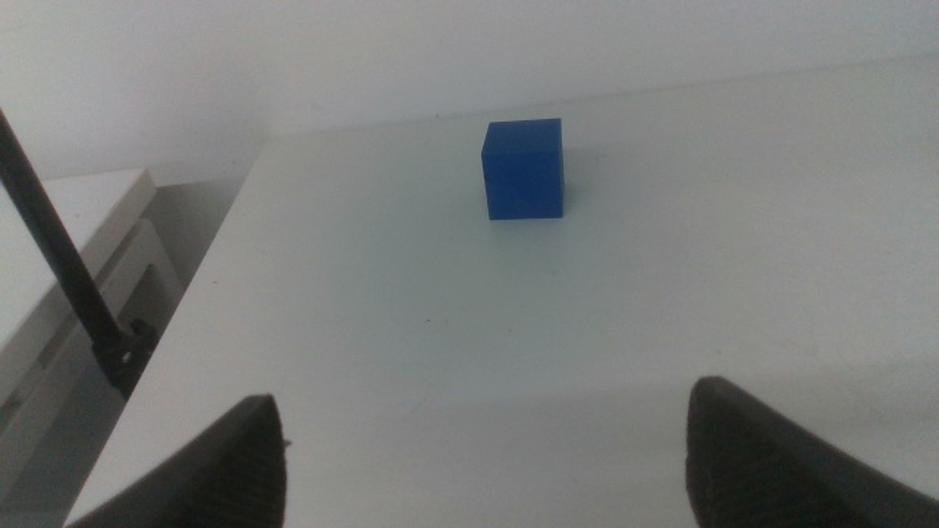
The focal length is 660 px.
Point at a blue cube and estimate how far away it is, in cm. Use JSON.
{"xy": [524, 167], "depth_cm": 40.9}
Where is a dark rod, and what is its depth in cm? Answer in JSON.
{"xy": [60, 257], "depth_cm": 41.2}
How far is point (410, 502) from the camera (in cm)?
26.9
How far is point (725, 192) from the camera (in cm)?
43.4
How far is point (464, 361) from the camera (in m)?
0.334
